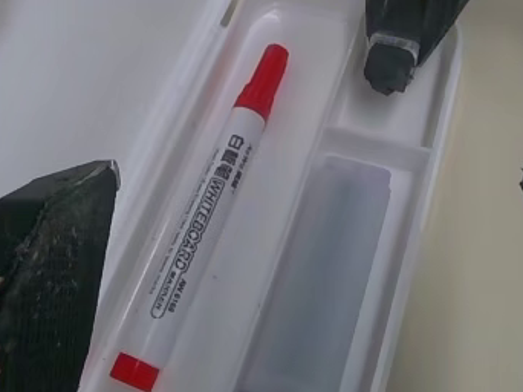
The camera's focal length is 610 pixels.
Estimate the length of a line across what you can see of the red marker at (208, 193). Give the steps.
Physical size ≈ 13.7 cm
Edges: (129, 383), (272, 45)
Apparent size = √((272 − 129)² + (383 − 45)²) = 367 px
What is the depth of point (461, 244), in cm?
20.6
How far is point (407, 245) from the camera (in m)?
0.207
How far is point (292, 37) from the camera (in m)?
0.259
